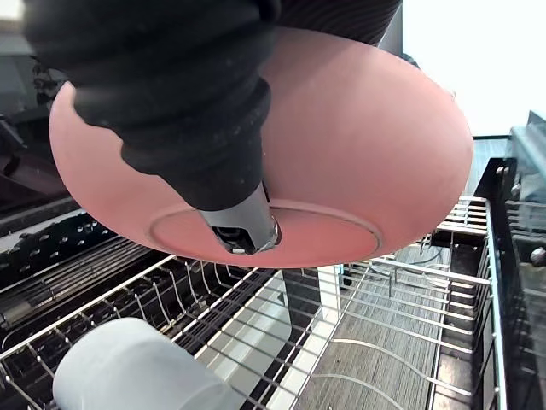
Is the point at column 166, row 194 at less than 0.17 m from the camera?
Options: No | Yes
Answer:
Yes
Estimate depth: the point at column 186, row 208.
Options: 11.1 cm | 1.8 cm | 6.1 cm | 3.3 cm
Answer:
11.1 cm
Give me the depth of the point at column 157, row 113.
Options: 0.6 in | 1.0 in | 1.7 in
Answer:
1.7 in
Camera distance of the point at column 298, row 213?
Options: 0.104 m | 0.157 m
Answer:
0.104 m
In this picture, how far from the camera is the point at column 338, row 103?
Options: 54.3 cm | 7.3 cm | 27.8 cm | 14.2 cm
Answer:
7.3 cm
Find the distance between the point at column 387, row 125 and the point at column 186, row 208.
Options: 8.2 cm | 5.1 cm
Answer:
8.2 cm
